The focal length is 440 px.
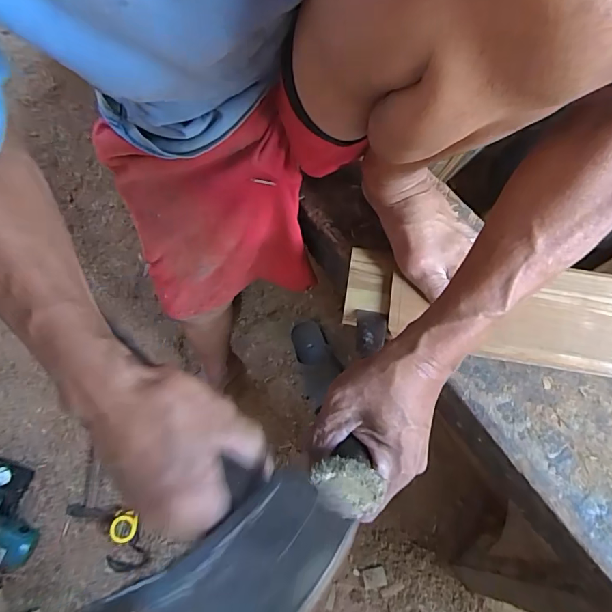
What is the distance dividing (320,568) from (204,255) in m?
0.438

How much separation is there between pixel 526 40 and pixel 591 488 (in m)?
0.454

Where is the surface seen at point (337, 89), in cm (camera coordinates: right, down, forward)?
(1.9, -13.5, 27.3)

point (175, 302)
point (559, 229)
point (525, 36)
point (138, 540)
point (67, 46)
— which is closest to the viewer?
point (525, 36)

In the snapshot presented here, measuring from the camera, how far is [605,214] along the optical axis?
0.943 ft

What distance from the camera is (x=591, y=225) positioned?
29.1cm

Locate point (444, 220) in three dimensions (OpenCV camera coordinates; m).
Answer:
(0.154, -0.095, 0.491)

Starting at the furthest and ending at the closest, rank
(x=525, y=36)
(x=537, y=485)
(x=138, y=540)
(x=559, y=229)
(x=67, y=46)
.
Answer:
(x=138, y=540), (x=537, y=485), (x=559, y=229), (x=67, y=46), (x=525, y=36)

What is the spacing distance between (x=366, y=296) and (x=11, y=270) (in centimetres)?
34.0

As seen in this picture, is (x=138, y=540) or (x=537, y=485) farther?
(x=138, y=540)

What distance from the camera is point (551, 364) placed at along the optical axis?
1.555 ft

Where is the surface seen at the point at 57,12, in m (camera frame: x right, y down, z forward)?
(-0.135, -0.159, 0.239)

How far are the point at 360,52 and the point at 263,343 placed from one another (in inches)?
38.63

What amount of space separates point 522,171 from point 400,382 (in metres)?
0.177

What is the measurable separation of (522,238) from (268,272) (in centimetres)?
40.2

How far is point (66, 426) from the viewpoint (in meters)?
1.052

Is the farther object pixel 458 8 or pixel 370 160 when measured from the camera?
pixel 370 160

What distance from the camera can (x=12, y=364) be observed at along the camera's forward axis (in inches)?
43.48

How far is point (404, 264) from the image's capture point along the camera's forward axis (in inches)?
19.03

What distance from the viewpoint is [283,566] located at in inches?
9.53

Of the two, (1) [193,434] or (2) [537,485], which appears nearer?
(1) [193,434]

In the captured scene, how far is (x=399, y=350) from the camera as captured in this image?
0.314 metres

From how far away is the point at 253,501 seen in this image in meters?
0.270
